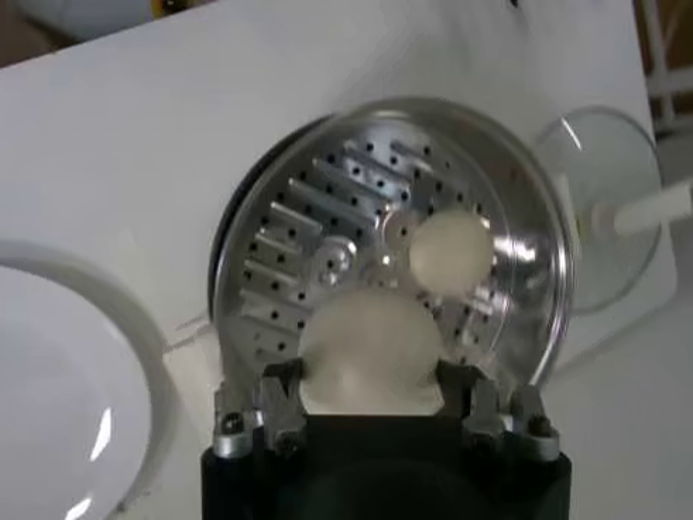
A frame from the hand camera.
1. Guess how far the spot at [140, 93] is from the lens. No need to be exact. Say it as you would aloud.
Four hundred sixty-six millimetres.
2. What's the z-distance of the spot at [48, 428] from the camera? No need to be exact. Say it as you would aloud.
Four hundred seventy-two millimetres.
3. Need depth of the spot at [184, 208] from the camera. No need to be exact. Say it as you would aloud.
Four hundred ninety-four millimetres.
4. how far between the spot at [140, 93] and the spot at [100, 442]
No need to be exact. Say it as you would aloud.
Three hundred sixty-two millimetres.
